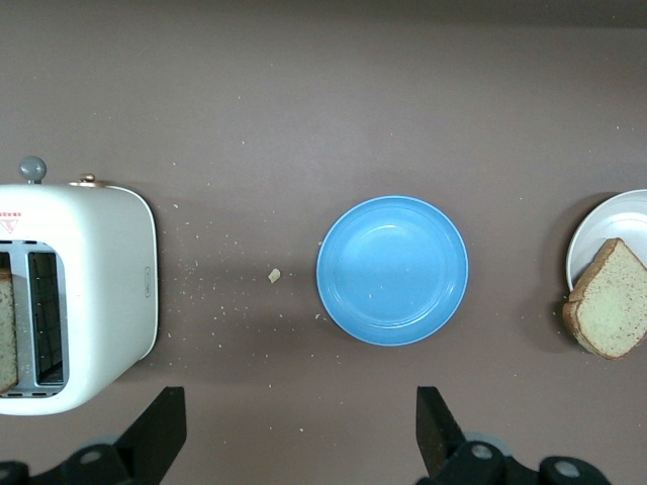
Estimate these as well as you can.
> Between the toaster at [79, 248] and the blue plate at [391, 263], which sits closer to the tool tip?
For the toaster at [79, 248] versus the blue plate at [391, 263], the item nearer the tool tip is the toaster.
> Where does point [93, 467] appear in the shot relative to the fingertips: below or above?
In the shot, point [93, 467] is below the fingertips.
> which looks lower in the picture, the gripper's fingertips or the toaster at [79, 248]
In the picture, the gripper's fingertips appear lower than the toaster at [79, 248].
